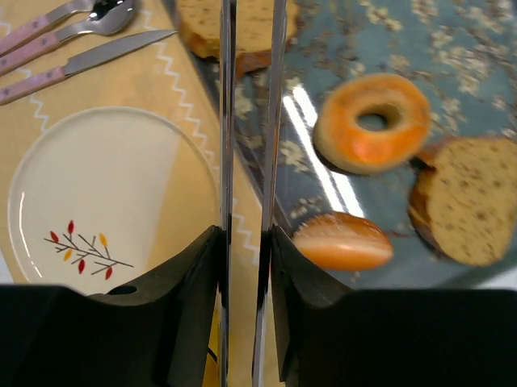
So in this frame, is the gripper off to the right or the left of the bread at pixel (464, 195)?

Left.

The bread is the destination. Which way should the plate at pixel (114, 193) be pushed: left or right?

Right.

Would the fingertips end up beyond the bread if the gripper moved forward exactly 1.5 inches? True or false?

False.

i'm wondering: would 2 inches forward leave the fingertips short of the plate at pixel (114, 193)? True or false?

True.

